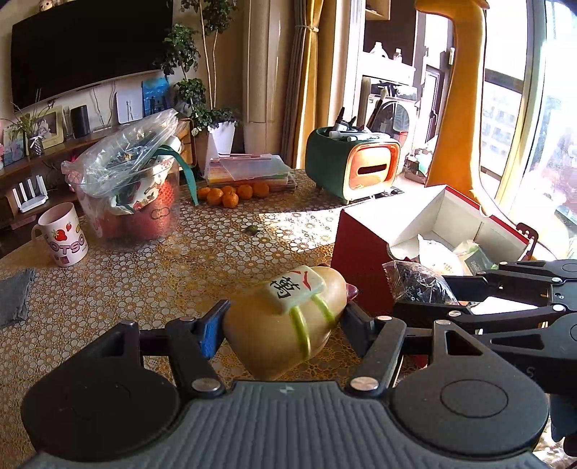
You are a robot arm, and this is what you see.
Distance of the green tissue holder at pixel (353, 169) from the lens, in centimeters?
Estimated at 52.8 centimeters.
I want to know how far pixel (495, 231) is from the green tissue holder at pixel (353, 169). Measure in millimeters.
Around 308 millimeters, point to point.
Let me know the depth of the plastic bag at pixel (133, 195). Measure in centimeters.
Somewhere near 39.6 centimeters.
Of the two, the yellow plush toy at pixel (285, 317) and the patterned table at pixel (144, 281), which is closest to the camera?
It's the yellow plush toy.
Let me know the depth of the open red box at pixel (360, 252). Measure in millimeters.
Depth: 329 millimeters.
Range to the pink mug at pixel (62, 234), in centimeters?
That's 34.5 centimeters.
